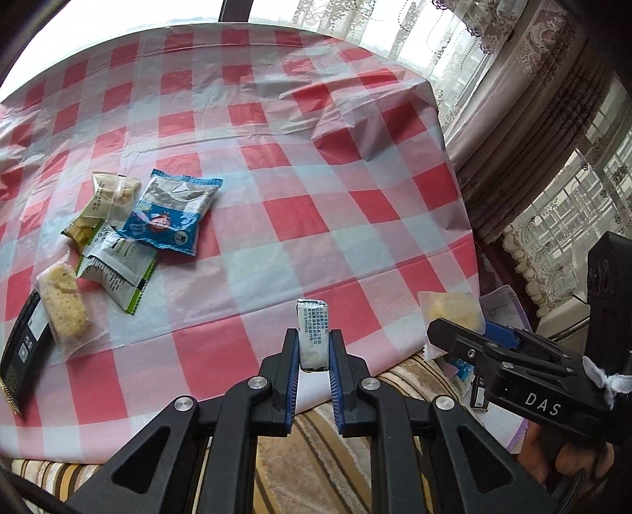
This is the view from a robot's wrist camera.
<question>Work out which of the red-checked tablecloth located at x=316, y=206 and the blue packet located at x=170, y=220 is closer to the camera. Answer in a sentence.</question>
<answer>The nearer to the camera, of the red-checked tablecloth located at x=316, y=206 and the blue packet located at x=170, y=220, is the blue packet.</answer>
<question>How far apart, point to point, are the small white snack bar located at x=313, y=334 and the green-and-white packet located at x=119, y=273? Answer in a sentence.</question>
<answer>A string stretched from the small white snack bar located at x=313, y=334 to the green-and-white packet located at x=119, y=273 would measure 16 centimetres.</answer>
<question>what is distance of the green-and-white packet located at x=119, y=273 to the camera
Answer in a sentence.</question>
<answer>Relative to the camera, the green-and-white packet located at x=119, y=273 sits at a depth of 15 centimetres.</answer>
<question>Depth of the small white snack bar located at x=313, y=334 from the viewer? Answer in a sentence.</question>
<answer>The distance from the camera to the small white snack bar located at x=313, y=334 is 11 centimetres.</answer>
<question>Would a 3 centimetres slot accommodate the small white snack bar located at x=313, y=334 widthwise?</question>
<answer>yep</answer>
